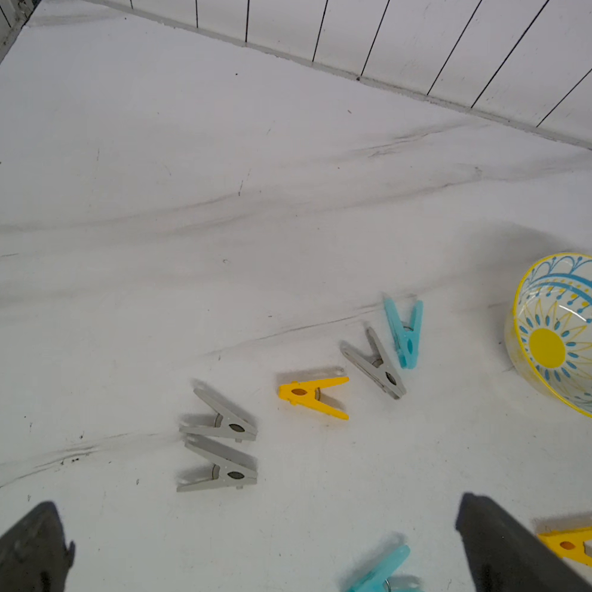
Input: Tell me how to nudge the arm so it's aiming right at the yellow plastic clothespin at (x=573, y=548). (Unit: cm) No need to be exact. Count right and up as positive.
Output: (+23, -20)
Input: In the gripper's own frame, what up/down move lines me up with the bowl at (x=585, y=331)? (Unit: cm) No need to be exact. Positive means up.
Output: -10
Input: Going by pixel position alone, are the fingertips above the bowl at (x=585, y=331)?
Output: nope
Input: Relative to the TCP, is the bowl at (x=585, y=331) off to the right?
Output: yep
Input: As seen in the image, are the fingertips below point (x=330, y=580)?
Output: nope
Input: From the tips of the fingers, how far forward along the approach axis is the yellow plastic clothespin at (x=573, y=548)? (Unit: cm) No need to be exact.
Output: 12
